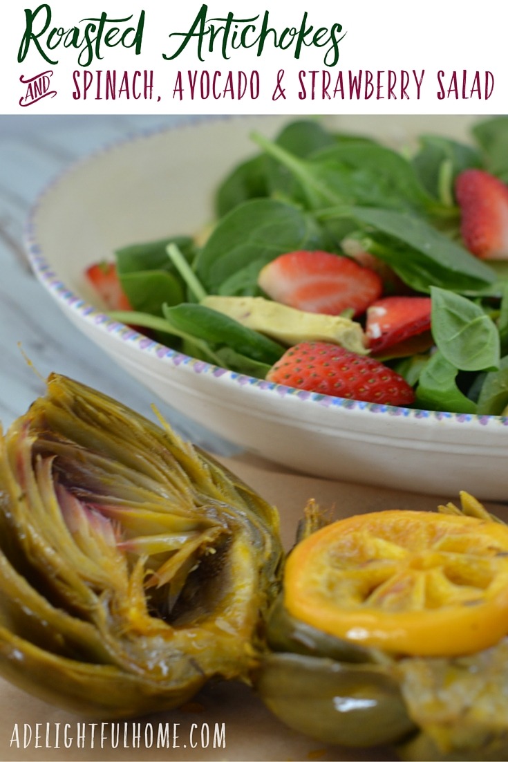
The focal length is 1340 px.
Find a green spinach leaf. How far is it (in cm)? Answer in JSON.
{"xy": [254, 240], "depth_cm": 39.9}
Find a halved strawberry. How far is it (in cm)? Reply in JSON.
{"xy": [340, 375], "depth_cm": 33.7}
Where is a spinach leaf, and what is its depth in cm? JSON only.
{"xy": [356, 177], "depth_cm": 43.0}
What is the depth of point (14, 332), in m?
0.440
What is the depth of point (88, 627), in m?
0.273
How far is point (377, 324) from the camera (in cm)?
36.6
